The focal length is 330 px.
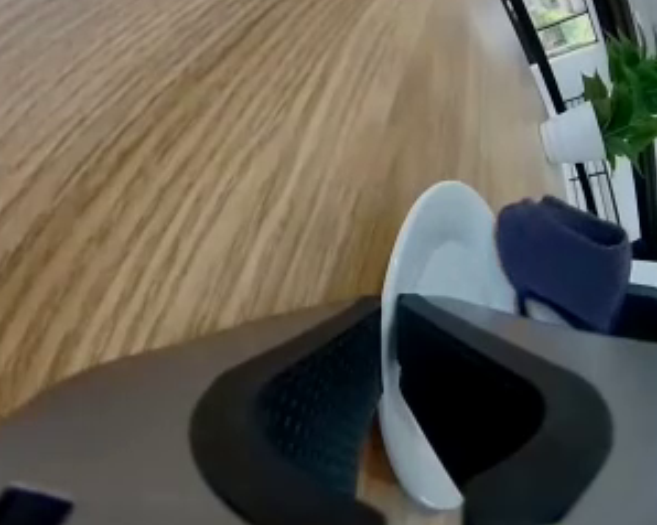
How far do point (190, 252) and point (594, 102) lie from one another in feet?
1.92

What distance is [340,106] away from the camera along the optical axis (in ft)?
0.37

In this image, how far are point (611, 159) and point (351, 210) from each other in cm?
54.7

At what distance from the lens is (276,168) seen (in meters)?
0.09

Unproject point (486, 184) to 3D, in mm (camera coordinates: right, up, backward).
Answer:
(113, 51, -219)

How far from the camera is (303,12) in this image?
99mm

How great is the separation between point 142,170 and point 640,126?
0.60 metres

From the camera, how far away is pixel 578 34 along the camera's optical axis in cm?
417.4

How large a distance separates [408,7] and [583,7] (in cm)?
730.7

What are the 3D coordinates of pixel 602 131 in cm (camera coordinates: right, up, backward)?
(42.5, 17.3, -38.3)

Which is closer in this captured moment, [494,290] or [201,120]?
[201,120]

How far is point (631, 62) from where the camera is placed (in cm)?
31.3

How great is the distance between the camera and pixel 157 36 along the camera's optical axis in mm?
67

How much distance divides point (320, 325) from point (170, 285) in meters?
0.04

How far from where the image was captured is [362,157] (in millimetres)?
122

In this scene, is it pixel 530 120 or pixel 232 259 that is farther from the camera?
pixel 530 120

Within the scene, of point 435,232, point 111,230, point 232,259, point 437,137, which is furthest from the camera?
point 437,137

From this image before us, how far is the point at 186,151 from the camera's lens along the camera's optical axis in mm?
76

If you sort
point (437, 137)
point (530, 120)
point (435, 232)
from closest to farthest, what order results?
point (435, 232), point (437, 137), point (530, 120)

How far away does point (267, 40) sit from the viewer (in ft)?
0.29

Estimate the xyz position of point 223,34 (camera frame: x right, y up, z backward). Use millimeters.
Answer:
(-33, 62, -79)

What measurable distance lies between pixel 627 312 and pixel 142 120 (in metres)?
0.24

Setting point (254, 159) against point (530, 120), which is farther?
point (530, 120)
